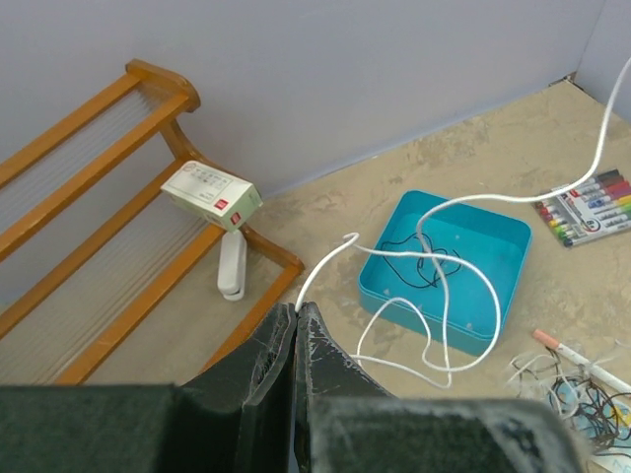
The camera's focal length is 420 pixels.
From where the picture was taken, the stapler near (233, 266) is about 59.1 centimeters away.
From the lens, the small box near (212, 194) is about 48.6 centimeters away.
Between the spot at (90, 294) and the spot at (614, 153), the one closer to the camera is the spot at (90, 294).
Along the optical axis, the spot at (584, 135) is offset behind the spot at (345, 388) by 63.5 centimeters.
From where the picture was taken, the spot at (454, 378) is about 51.5 centimeters away.
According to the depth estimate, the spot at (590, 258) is 57.9 centimeters from the camera.
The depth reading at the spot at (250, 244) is 65.4 centimeters.
